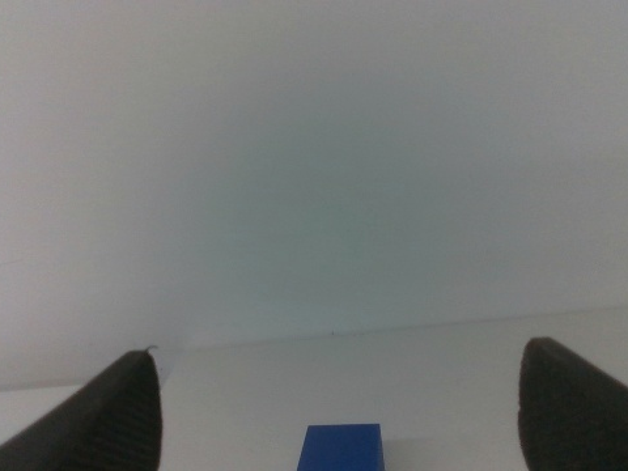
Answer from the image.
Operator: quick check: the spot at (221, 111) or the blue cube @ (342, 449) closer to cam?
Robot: the blue cube @ (342, 449)
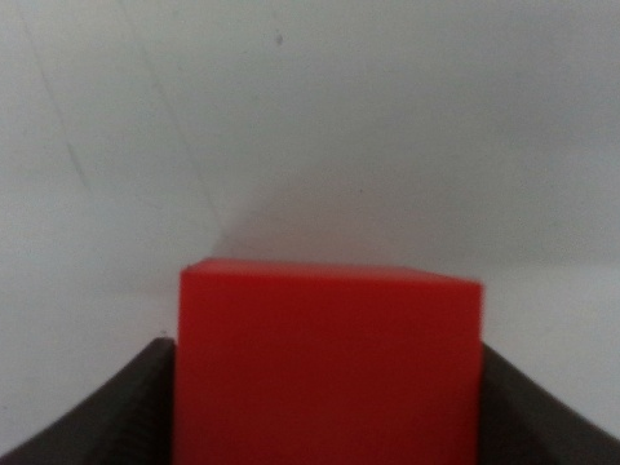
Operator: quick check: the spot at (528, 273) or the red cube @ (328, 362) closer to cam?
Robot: the red cube @ (328, 362)
